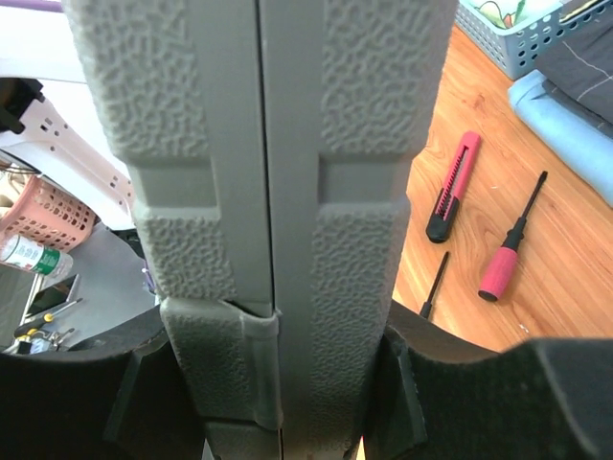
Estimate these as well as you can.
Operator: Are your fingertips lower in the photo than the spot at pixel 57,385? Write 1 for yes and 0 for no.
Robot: 0
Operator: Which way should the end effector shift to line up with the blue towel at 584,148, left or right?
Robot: right
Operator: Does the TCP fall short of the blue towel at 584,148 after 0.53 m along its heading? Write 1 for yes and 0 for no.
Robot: 0
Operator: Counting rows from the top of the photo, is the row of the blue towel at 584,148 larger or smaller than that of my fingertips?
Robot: smaller
